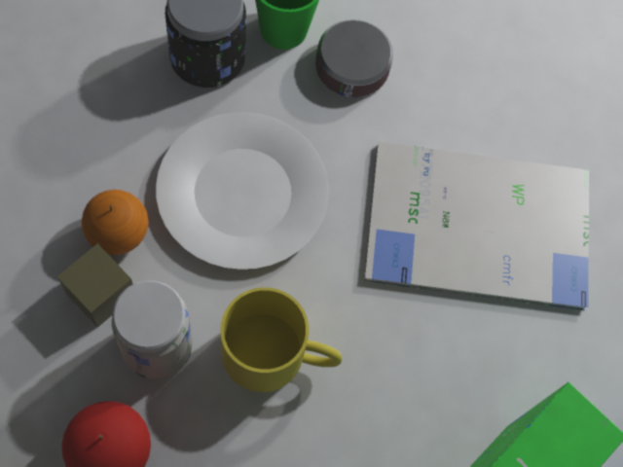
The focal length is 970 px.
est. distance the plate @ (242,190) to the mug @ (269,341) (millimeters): 168
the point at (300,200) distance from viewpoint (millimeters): 1029
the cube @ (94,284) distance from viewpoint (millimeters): 934
